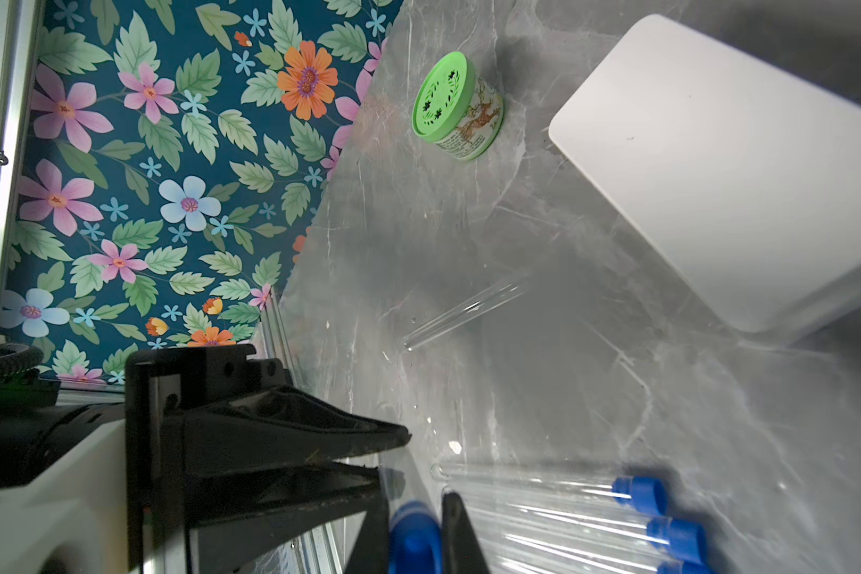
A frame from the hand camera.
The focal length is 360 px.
Prompt: Give me a length estimate for the green-lidded jar. I need it in centimeters. Answer in JSON.
Response: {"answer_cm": 8.0}

Prompt: In terms of depth, which comes first from the camera: the blue stopper located at column 415, row 538 or the green-lidded jar? Answer in JSON.
Response: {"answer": "blue stopper"}

